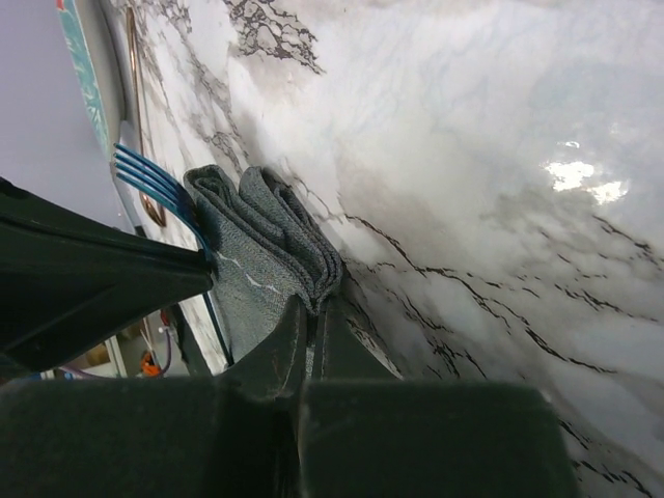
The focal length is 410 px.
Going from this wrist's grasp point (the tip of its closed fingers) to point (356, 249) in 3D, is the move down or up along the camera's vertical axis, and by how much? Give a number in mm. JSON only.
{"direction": "up", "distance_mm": 20}

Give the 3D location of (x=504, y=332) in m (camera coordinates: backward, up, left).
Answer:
(-0.095, -0.019, -0.040)

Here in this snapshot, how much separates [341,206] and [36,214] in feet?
0.36

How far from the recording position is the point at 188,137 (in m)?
0.27

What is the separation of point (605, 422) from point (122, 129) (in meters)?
0.54

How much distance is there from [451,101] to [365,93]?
0.03 meters

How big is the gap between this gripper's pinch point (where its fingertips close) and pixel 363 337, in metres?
0.02

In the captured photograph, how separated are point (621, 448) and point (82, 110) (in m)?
0.78

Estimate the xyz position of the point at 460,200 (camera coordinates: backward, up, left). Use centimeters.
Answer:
(-9.5, 1.2, -2.9)

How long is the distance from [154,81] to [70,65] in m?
0.42

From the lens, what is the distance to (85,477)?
29 millimetres

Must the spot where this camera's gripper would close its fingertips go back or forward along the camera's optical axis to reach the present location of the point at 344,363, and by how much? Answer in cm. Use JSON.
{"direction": "back", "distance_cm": 6.4}

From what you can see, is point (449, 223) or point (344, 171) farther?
point (344, 171)

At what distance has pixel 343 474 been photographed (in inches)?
1.15

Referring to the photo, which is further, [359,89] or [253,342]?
[253,342]

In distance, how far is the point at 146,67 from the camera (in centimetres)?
31.0

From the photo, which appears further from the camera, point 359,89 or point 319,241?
point 319,241

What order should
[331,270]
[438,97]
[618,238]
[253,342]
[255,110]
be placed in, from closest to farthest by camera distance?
1. [618,238]
2. [438,97]
3. [331,270]
4. [255,110]
5. [253,342]

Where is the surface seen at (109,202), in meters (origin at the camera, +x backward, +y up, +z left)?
(-0.787, 0.094, 0.439)

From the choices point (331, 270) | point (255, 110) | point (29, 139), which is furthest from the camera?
point (29, 139)

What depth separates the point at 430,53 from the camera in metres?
0.09

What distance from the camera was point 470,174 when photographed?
0.09 m

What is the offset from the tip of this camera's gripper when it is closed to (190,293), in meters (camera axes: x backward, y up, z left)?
(-0.038, 0.000, 0.060)

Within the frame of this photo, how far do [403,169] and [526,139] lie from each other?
3.6 centimetres

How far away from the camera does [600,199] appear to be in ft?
0.23

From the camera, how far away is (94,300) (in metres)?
0.16

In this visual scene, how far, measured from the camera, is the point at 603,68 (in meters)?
0.06
